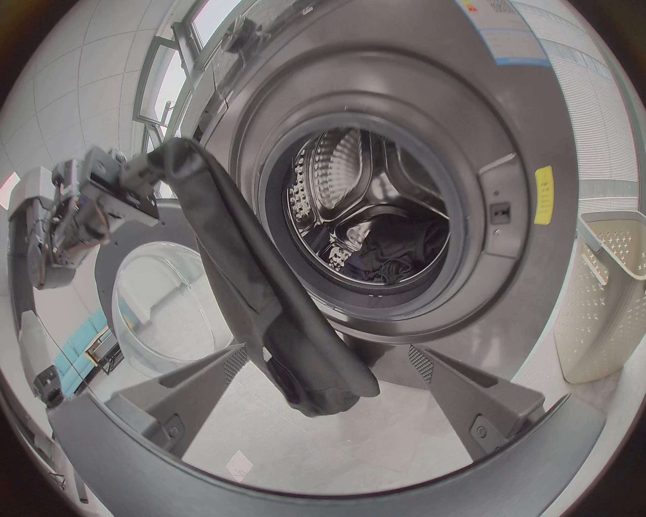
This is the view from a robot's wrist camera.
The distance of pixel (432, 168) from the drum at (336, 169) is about 38.5 cm.
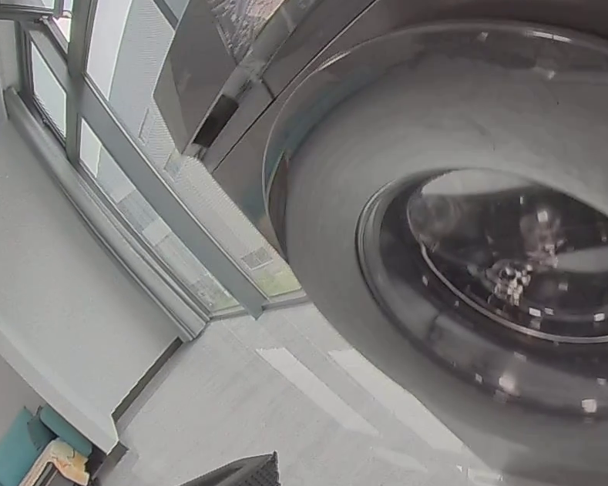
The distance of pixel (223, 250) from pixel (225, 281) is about 20.3 cm.
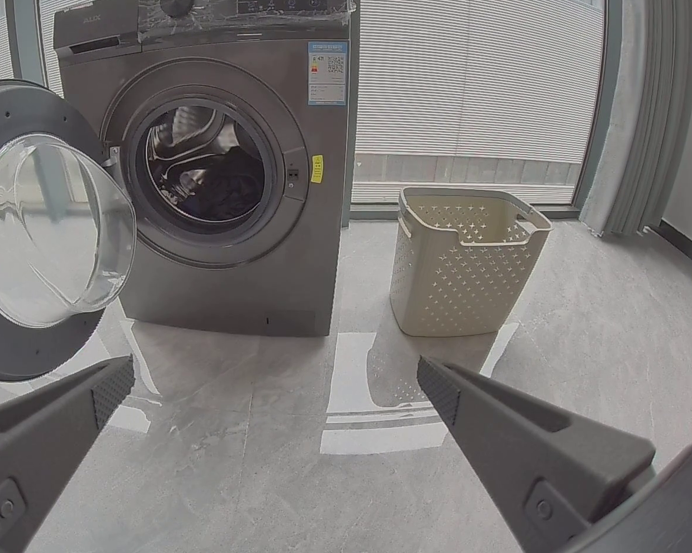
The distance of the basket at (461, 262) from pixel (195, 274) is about 62.9 cm.
